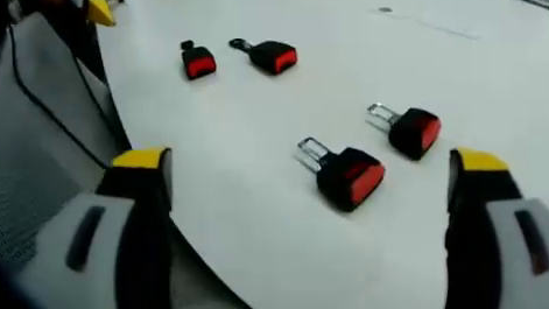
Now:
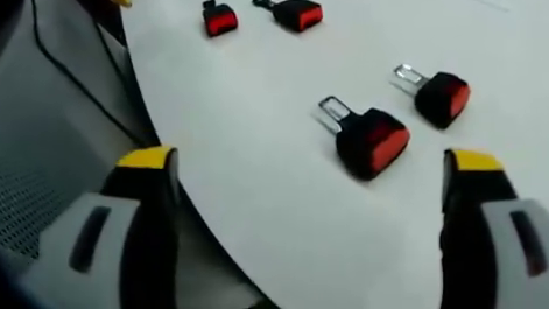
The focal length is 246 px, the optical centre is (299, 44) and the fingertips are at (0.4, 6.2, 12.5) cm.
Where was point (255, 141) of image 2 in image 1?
[240, 182]
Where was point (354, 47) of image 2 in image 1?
[329, 88]
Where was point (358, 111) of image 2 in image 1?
[335, 150]
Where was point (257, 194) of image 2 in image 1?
[245, 230]
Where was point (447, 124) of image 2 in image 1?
[419, 156]
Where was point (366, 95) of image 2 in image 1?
[342, 134]
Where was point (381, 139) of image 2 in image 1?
[359, 174]
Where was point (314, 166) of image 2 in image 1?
[296, 202]
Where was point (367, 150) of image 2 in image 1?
[346, 186]
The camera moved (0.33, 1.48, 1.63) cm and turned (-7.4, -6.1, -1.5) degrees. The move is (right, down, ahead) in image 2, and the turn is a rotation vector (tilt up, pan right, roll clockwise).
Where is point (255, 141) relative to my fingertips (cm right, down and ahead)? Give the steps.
Same point in image 1: (240, 182)
Lens distortion: too large to triangulate
Estimated depth ≈ 20.7 cm
Right of the camera ≈ -3.9 cm
Down from the camera ≈ 8.7 cm
Offset = (right, down, depth) - fingertips = (-3.9, 8.7, 20.7) - (0.4, 6.2, 12.5) = (-4.3, 2.5, 8.2) cm
Between the fingers? no
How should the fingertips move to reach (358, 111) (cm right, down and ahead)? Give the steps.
Same point in image 1: (335, 150)
Lens distortion: small
With the camera's turn undone = (335, 150) rotated by (7.4, 6.1, 1.5) degrees = (358, 117)
Parallax in y = 117 - 111 = 6 px, too small to triangulate
Estimated depth ≈ 22.9 cm
Right of the camera ≈ 5.7 cm
Down from the camera ≈ 6.5 cm
Offset = (right, down, depth) - fingertips = (5.7, 6.5, 22.9) - (0.4, 6.2, 12.5) = (5.3, 0.3, 10.4) cm
Between the fingers? no
